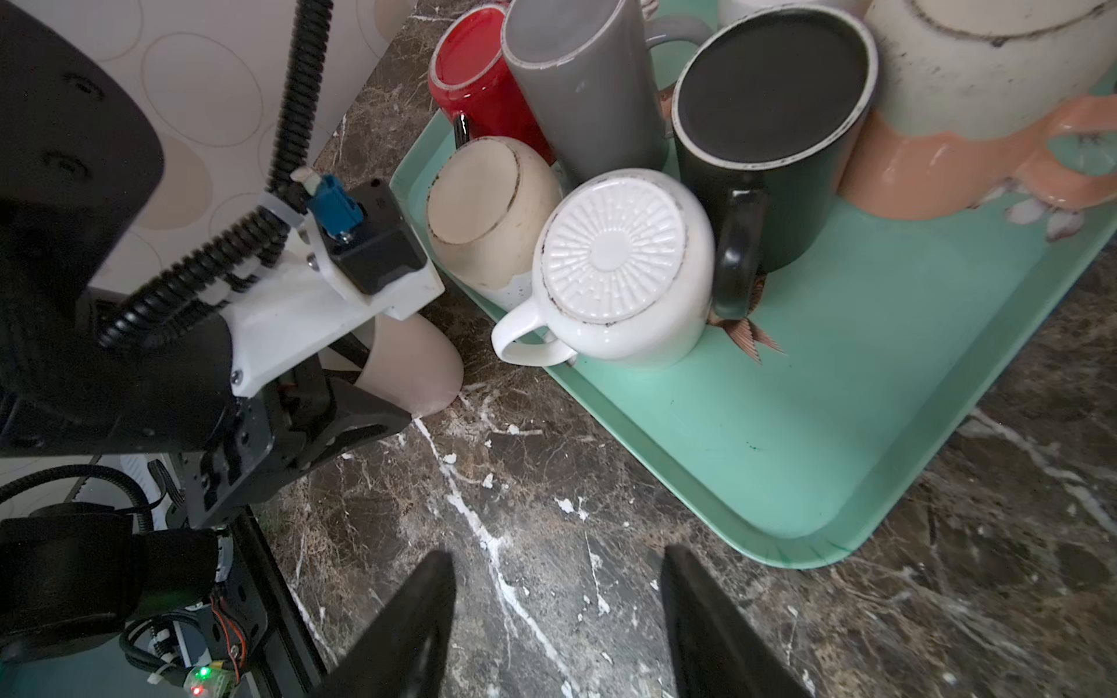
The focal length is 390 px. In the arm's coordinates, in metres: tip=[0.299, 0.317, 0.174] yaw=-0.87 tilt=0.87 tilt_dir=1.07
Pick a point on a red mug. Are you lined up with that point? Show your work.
Red mug: at (477, 79)
Going straight down, the gripper lands at: (662, 519)
Offset right in the image ≈ -0.082 m
Offset up in the image ≈ 0.261 m
Image right, in the arm's axes = (cos(yaw), sin(yaw)) = (cos(-0.87), sin(-0.87)) = (0.645, -0.764)
Image up, in the arm's axes = (-sin(yaw), cos(yaw)) = (0.764, 0.645)
Move = offset right × image right + offset up × image up = -0.082 × (0.645, -0.764) + 0.261 × (0.764, 0.645) = (0.147, 0.231) m
New position = tip + move = (0.299, 0.317) + (0.147, 0.231) = (0.446, 0.548) m
Length of the move = √(0.147² + 0.231²) = 0.274 m
Lined up (within 0.02 m)? 0.274 ≥ 0.02, so no
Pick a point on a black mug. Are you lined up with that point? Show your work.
Black mug: at (768, 102)
Going straight down, the gripper lands at: (662, 519)
Offset right in the image ≈ 0.077 m
Offset up in the image ≈ 0.164 m
Image right, in the arm's axes = (cos(yaw), sin(yaw)) = (cos(-0.87), sin(-0.87)) = (0.645, -0.764)
Image up, in the arm's axes = (-sin(yaw), cos(yaw)) = (0.764, 0.645)
Move = offset right × image right + offset up × image up = 0.077 × (0.645, -0.764) + 0.164 × (0.764, 0.645) = (0.175, 0.047) m
New position = tip + move = (0.299, 0.317) + (0.175, 0.047) = (0.474, 0.364) m
Length of the move = √(0.175² + 0.047²) = 0.181 m
Lined up (within 0.02 m)? 0.181 ≥ 0.02, so no
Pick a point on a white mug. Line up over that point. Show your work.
White mug: at (617, 266)
Going straight down, the gripper lands at: (662, 519)
Offset right in the image ≈ 0.004 m
Offset up in the image ≈ 0.110 m
Image right, in the arm's axes = (cos(yaw), sin(yaw)) = (cos(-0.87), sin(-0.87)) = (0.645, -0.764)
Image up, in the arm's axes = (-sin(yaw), cos(yaw)) = (0.764, 0.645)
Move = offset right × image right + offset up × image up = 0.004 × (0.645, -0.764) + 0.110 × (0.764, 0.645) = (0.087, 0.068) m
New position = tip + move = (0.299, 0.317) + (0.087, 0.068) = (0.386, 0.385) m
Length of the move = √(0.087² + 0.068²) = 0.110 m
Already lined up (within 0.02 m)? 0.110 ≥ 0.02, so no
